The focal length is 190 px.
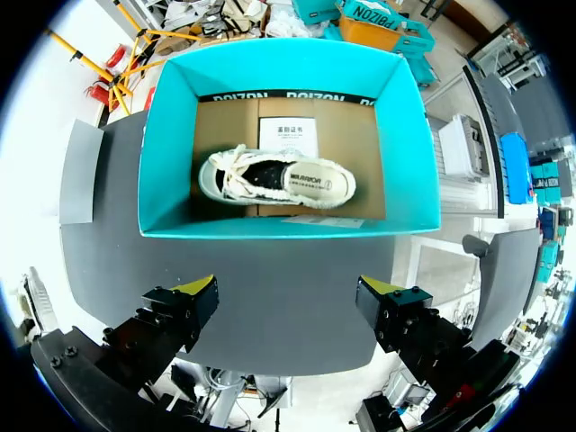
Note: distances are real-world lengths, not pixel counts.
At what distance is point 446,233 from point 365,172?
430 millimetres

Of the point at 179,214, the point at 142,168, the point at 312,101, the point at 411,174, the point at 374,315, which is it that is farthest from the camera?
the point at 312,101

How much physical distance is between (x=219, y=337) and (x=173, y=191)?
0.332m

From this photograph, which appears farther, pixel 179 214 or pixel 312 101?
pixel 312 101

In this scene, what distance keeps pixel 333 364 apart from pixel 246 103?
63.9cm

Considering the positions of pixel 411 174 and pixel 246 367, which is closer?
pixel 411 174

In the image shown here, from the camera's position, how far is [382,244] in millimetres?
353

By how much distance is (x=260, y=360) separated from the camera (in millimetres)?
354

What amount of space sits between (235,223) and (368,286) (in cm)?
21.3

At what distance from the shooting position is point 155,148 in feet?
0.703

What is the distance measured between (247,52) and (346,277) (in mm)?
442

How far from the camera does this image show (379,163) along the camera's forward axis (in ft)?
1.122

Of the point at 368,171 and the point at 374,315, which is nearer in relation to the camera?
the point at 374,315

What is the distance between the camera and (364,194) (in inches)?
13.47

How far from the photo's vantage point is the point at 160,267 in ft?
1.135

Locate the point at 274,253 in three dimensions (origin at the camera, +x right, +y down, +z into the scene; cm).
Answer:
(-2.9, 7.3, 35.0)

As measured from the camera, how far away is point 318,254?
0.351m

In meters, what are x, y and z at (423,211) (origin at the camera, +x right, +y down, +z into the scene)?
(0.196, -0.003, 0.229)

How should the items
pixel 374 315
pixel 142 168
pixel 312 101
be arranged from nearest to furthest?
pixel 374 315
pixel 142 168
pixel 312 101

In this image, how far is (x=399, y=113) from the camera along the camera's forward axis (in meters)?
0.256

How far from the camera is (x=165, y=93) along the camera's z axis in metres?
0.209

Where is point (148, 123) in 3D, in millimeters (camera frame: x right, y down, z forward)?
(-197, -127, 190)

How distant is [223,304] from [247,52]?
1.535 ft
